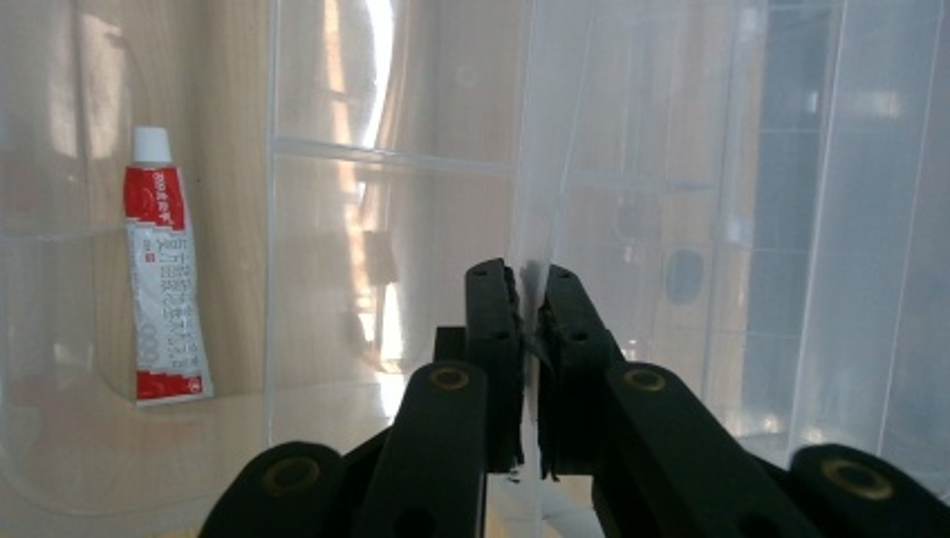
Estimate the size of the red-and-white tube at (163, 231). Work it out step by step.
Real size ≈ 14.0 cm
Edge pixels: (157, 127), (174, 402)
Size in pixels = √((174 − 157)² + (402 − 127)²) = 276 px
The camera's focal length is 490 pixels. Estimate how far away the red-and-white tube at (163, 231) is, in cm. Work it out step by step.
Distance from the camera = focal length × real size / size in pixels = 490 × 14.0 / 276 = 24.9 cm
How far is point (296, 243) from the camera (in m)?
0.273
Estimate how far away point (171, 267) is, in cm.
23.5
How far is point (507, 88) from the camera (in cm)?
32.1
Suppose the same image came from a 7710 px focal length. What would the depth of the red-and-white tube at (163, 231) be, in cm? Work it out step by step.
Distance from the camera = focal length × real size / size in pixels = 7710 × 14.0 / 276 = 391.1 cm
